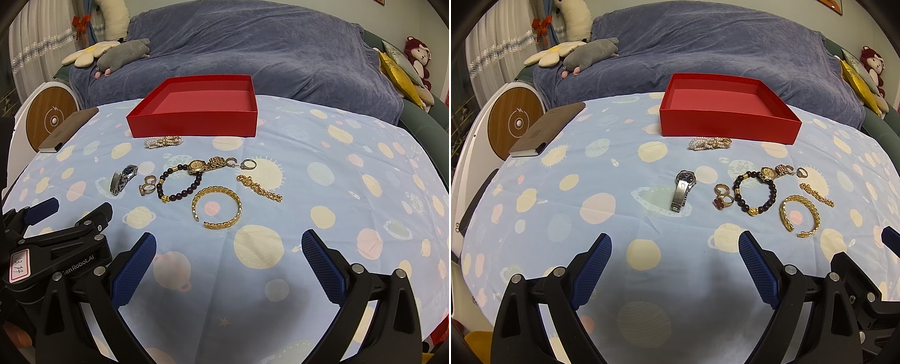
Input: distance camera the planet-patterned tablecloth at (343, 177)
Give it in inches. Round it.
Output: 9 inches
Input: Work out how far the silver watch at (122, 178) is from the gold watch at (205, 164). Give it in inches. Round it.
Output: 5 inches
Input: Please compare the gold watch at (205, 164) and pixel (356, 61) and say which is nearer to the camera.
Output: The gold watch at (205, 164)
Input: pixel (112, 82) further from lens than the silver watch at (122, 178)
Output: Yes
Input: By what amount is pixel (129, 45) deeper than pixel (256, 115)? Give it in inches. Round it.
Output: 23 inches
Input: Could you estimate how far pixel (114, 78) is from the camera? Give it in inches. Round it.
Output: 32 inches
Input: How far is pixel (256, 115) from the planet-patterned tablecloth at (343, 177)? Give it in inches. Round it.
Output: 7 inches
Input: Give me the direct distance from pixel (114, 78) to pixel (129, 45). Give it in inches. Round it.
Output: 13 inches
